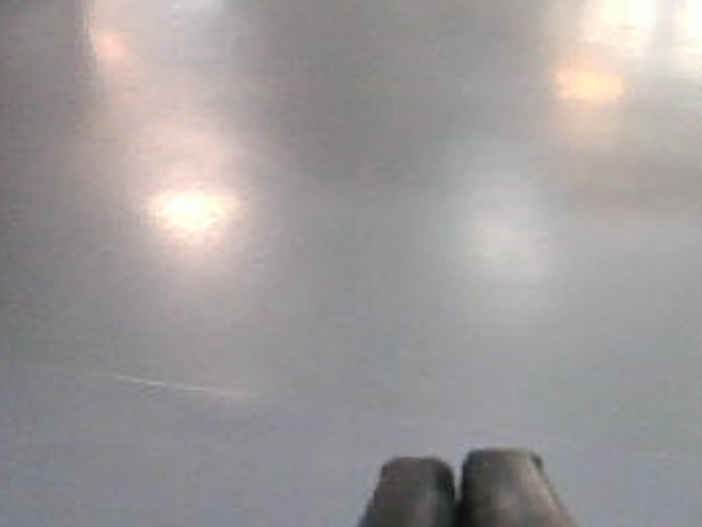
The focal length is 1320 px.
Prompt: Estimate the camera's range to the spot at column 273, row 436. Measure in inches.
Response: ~69.6 inches

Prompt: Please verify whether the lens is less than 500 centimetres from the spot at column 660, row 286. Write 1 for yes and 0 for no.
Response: 1

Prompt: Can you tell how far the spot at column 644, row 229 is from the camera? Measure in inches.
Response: ~88.8 inches

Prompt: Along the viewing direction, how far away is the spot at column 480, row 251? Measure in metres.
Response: ~2.222 metres

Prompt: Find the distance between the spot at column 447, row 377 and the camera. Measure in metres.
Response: ~1.865 metres

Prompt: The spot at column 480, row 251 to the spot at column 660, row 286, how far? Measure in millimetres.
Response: ~316 millimetres

